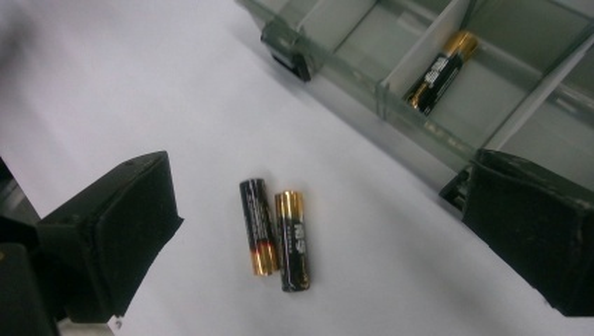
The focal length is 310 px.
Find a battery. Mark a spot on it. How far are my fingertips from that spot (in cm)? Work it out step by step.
Where the fingertips would meet: pixel (320, 185), depth ≈ 11.2 cm
Battery: pixel (289, 199), depth ≈ 15.4 cm
Ahead = object depth - fingertip depth = 15.4 - 11.2 = 4.2 cm
Right of the fingertips ≈ -1.2 cm
Down from the fingertips ≈ 0.9 cm
Total distance = √(ahead² + right² + down²) = √(4.2² + (-1.2)² + 0.9²) = 4.5 cm
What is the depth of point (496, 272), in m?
0.137
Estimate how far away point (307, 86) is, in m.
0.175
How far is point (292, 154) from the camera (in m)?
0.170
